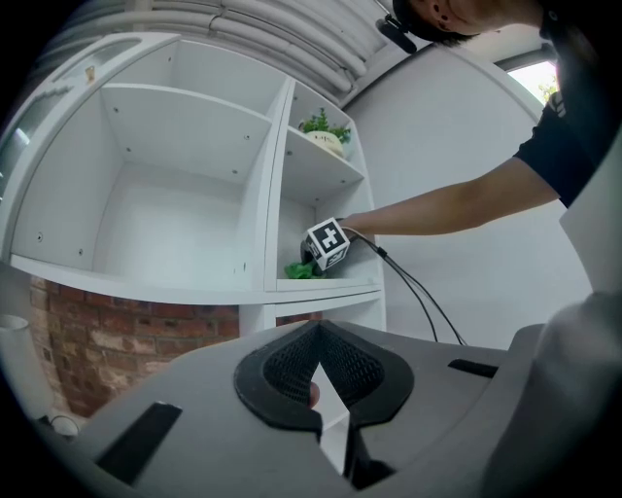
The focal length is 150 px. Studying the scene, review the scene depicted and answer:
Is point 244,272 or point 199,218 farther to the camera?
point 199,218

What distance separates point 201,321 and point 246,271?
11.68 inches

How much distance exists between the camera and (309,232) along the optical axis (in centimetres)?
28.1

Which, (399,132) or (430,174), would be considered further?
(399,132)

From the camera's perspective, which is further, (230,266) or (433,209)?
(230,266)

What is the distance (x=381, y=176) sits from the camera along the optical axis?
0.744 m

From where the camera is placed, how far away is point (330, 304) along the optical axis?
231 millimetres

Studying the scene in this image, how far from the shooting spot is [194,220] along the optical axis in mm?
322

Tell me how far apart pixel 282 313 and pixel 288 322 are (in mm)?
357

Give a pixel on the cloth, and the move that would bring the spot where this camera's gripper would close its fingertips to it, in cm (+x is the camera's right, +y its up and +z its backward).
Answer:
[301, 270], offset (-4.4, -1.3, -30.9)

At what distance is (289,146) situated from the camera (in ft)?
0.957

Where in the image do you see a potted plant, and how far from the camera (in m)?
(326,129), 0.356 m

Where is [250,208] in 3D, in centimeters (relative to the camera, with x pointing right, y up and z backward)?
(-10.9, 6.7, -23.5)

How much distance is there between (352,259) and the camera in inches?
16.16

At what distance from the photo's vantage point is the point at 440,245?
50.0 cm

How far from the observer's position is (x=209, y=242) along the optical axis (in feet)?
1.110

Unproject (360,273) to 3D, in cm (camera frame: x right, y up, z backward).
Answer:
(12.4, -7.0, -38.4)

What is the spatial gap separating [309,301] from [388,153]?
91.7 centimetres

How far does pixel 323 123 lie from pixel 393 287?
27.86 inches

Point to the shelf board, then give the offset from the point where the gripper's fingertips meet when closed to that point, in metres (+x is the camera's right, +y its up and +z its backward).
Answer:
[330, 285], offset (0.020, -0.009, -0.128)
